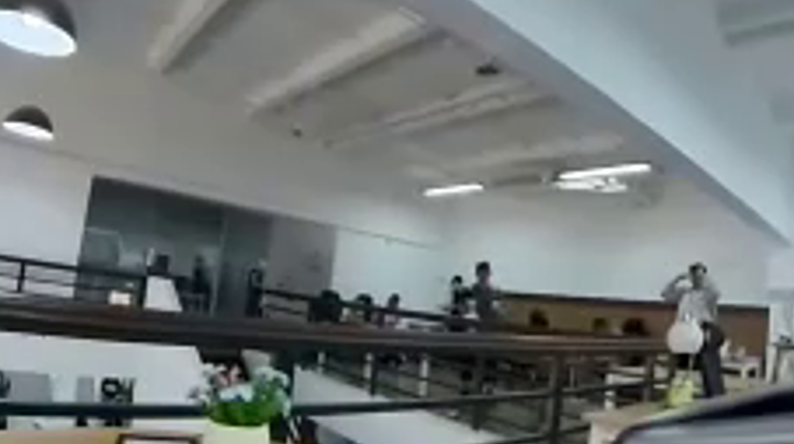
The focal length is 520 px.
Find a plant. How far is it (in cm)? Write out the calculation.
Position in the image: (236, 400)
Endpoints: (197, 396), (288, 396)
Apparent span = 288 - 197 = 91 px
Physical span ≈ 16.0 cm
Distance = focal length × physical span / apparent span = 520 × 16.0 / 91 = 91.4 cm
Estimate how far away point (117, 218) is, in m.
5.359
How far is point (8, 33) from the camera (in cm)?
210.4
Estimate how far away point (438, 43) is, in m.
4.579
